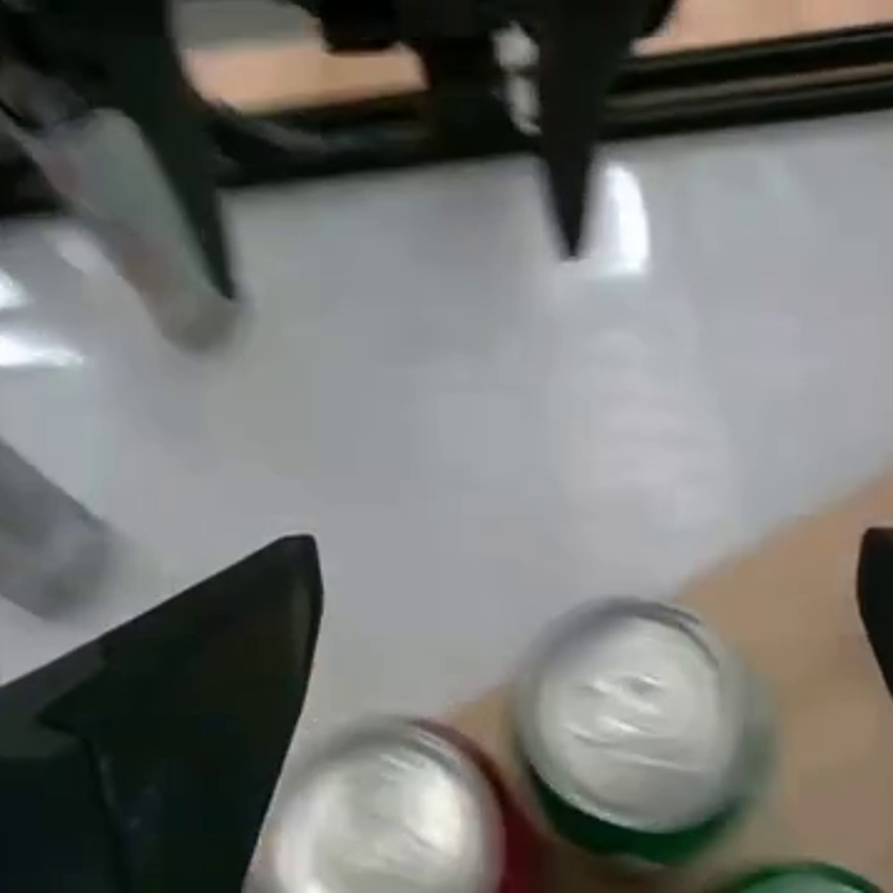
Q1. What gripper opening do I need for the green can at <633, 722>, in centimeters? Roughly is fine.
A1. Approximately 6 cm

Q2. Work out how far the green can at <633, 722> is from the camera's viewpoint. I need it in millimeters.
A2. Approximately 196 mm

